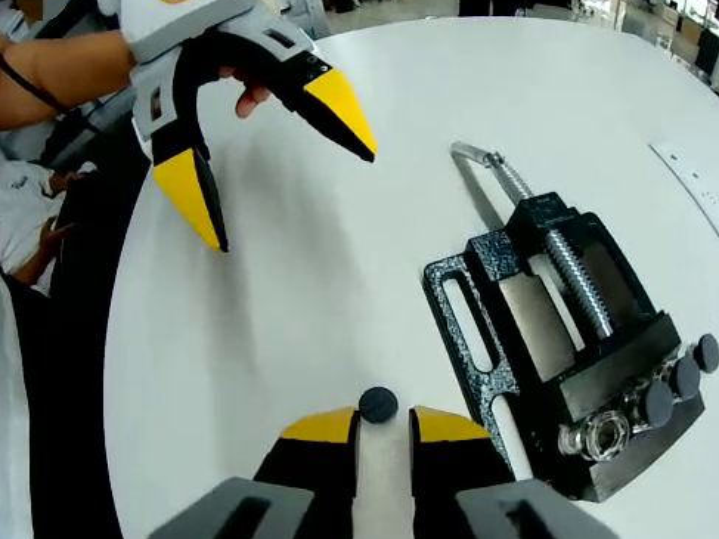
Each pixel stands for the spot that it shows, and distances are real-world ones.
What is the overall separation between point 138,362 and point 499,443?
0.247 m

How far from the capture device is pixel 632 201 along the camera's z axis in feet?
0.586

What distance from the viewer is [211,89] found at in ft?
1.363

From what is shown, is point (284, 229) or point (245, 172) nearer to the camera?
point (284, 229)

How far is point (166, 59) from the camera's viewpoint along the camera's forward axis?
11.3 centimetres

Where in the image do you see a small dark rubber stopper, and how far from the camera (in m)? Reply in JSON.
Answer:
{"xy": [375, 405], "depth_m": 0.138}

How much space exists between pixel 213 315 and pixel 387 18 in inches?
136.66

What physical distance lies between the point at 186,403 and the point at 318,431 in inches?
5.26

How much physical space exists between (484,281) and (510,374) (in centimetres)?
5.1

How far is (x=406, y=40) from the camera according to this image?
1.247 feet

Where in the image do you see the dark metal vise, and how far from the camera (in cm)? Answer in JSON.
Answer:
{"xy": [555, 327], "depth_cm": 12.9}

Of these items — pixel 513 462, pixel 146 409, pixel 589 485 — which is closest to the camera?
pixel 589 485

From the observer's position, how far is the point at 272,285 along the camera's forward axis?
0.199 meters

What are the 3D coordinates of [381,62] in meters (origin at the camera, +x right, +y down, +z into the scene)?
(0.024, -0.270, 0.344)

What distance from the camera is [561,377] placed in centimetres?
10.3

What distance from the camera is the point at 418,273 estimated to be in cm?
18.5

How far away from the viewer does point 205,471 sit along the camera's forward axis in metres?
0.143

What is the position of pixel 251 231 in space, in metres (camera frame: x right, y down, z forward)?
(-0.082, -0.029, 0.227)

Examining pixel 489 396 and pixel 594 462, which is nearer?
pixel 594 462
